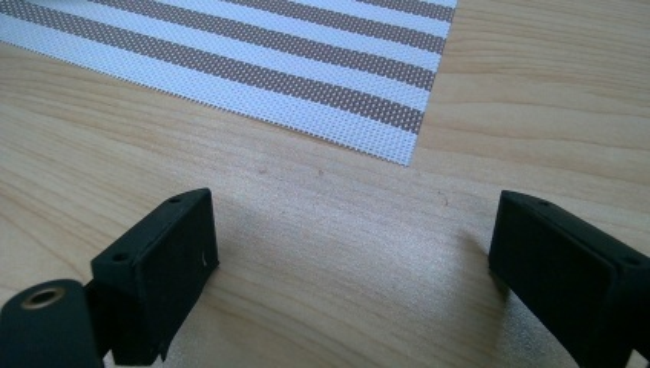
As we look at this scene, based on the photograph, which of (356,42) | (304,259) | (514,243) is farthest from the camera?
(356,42)

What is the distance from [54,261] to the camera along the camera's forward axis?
0.101 m

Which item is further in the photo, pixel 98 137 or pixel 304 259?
pixel 98 137

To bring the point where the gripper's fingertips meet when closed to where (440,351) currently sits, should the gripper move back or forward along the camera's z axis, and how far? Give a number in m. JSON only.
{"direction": "back", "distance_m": 0.022}

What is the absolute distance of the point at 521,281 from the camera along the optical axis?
0.254 ft

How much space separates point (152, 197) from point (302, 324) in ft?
0.213

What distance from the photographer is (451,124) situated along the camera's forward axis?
12.6 cm

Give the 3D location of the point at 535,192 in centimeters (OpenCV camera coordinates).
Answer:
(7.2, 0.3, 11.3)

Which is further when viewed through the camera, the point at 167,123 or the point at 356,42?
the point at 356,42

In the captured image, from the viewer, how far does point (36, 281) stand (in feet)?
0.325

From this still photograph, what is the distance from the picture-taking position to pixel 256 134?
12.4 centimetres

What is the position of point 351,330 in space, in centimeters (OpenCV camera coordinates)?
(0.8, 4.1, 9.3)

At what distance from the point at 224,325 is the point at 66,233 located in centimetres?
6.0

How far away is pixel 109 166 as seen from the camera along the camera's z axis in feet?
0.383

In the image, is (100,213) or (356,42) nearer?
(100,213)

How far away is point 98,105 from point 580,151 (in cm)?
18.4

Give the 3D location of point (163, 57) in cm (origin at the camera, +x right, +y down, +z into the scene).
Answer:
(-6.9, -5.4, 14.2)

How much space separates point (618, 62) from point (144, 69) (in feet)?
0.666

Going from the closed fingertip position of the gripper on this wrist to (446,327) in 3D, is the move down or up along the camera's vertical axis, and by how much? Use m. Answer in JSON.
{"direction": "down", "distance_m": 0.034}

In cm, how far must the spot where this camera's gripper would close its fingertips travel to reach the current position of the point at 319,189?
1.1

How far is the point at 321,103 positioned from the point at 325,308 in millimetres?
76

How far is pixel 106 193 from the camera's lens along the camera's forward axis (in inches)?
4.41

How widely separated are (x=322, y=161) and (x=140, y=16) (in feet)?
0.384

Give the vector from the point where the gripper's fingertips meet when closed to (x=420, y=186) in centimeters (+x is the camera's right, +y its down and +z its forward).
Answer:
(2.4, -0.6, 0.2)

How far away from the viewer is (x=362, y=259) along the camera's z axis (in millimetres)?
102

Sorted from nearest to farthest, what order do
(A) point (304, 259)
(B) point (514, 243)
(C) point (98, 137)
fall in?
(B) point (514, 243) → (A) point (304, 259) → (C) point (98, 137)

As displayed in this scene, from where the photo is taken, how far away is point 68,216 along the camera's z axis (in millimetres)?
108
